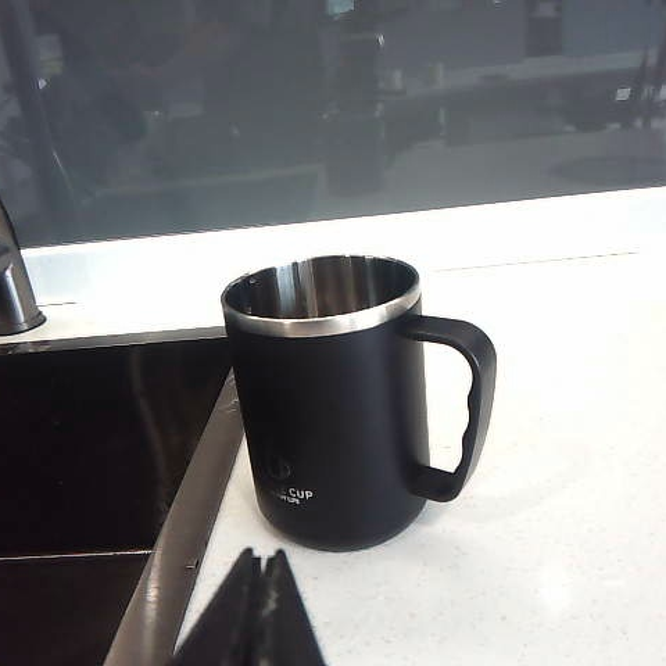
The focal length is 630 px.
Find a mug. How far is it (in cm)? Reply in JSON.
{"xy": [325, 332], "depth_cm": 23.0}
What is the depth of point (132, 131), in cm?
59.5
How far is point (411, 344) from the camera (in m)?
0.246
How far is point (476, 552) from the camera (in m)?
0.265
